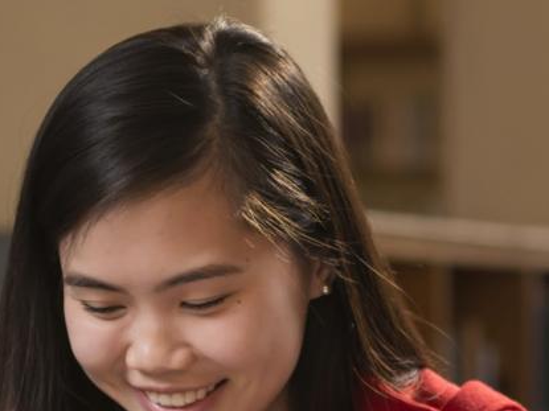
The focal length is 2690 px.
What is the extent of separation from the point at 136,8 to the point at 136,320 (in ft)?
5.97

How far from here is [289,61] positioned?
2.02m

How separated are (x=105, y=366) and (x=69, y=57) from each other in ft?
5.86

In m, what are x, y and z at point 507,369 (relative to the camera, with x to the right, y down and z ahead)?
(0.42, 0.30, 4.87)

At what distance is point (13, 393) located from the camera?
201cm

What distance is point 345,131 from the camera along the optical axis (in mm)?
10355

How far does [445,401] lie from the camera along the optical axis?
200 cm

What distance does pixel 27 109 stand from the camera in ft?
11.8

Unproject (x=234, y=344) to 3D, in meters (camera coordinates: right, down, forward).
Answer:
(-0.03, 0.10, 1.86)

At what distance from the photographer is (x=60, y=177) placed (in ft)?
6.28

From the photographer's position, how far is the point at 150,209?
1864 mm

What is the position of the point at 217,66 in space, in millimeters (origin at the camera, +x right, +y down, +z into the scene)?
(-41, -100, 1941)

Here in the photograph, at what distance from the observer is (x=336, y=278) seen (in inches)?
77.7

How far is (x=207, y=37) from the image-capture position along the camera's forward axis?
197 cm
